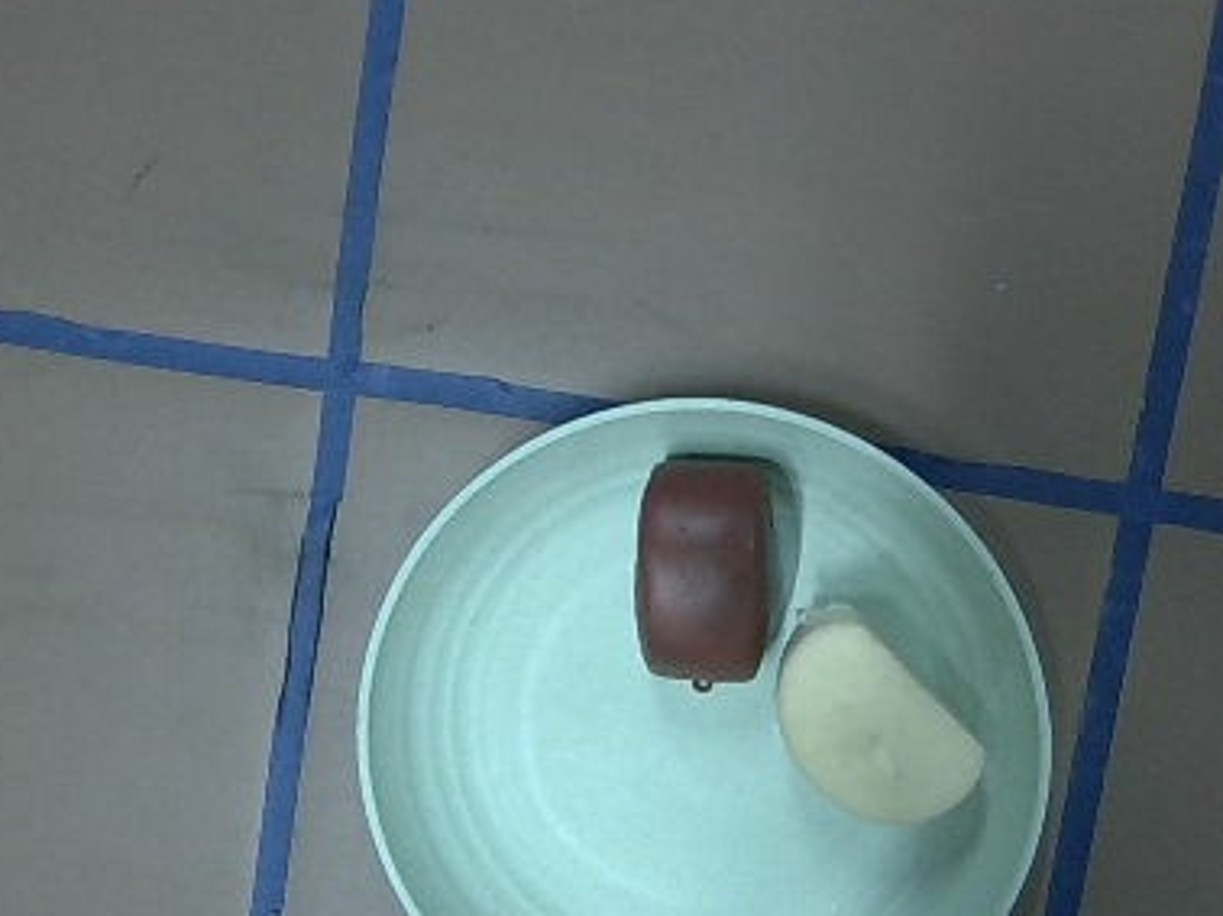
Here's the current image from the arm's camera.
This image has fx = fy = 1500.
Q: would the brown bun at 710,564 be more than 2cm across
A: Yes.
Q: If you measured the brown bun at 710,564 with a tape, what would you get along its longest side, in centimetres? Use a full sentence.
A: At full length, the brown bun at 710,564 measures close to 6.5cm.
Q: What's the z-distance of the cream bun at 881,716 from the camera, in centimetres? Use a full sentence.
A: The cream bun at 881,716 appears at a camera distance of 41.2cm.
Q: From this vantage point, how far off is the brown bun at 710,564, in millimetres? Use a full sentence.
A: In this image, the depth of the brown bun at 710,564 is roughly 412mm.
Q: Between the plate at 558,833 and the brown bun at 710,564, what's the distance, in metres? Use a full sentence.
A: The straight-line distance between the plate at 558,833 and the brown bun at 710,564 is 0.109m.
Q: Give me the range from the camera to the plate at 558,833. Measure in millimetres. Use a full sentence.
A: The plate at 558,833 appears at a camera distance of 461mm.
